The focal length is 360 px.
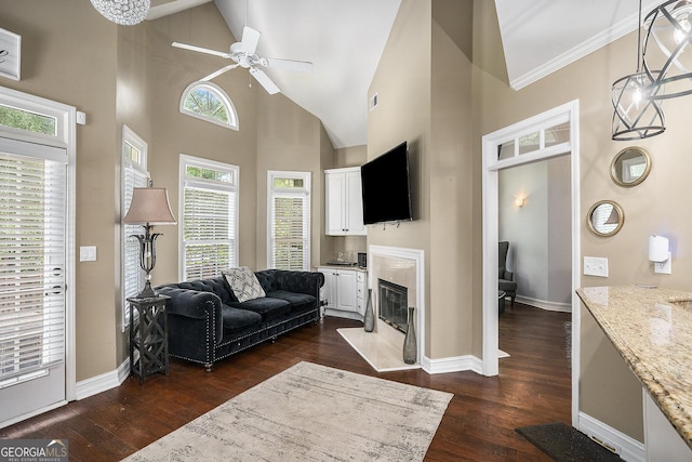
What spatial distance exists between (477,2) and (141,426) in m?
4.67

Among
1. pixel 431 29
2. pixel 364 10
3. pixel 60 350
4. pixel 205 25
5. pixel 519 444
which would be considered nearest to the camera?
pixel 519 444

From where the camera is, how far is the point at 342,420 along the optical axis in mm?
2635

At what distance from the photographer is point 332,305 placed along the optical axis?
5.93m

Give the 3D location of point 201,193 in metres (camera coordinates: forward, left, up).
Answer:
(5.13, 2.06, 0.54)

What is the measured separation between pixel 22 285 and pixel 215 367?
1.80 meters

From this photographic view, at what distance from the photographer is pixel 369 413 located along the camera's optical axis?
272 cm

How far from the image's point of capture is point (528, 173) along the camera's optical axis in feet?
22.3

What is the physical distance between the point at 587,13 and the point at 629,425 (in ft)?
8.43

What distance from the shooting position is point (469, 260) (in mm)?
3639

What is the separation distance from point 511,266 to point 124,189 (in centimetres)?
671

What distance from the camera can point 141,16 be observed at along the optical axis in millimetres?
2217

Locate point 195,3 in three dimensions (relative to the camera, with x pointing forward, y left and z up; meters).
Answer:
(4.75, 2.00, 3.00)

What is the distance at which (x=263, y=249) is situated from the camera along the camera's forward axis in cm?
599

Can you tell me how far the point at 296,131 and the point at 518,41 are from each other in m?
4.02

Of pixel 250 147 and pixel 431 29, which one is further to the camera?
pixel 250 147

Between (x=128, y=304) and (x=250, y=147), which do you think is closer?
(x=128, y=304)

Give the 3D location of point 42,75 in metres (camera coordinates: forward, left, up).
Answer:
(2.71, 2.29, 1.18)

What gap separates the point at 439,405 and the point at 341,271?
10.5 feet

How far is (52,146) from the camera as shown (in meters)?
2.76

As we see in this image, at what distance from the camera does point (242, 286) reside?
15.9 ft

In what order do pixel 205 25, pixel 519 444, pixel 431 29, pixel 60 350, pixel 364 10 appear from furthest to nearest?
pixel 205 25
pixel 364 10
pixel 431 29
pixel 60 350
pixel 519 444

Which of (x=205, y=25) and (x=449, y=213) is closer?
(x=449, y=213)
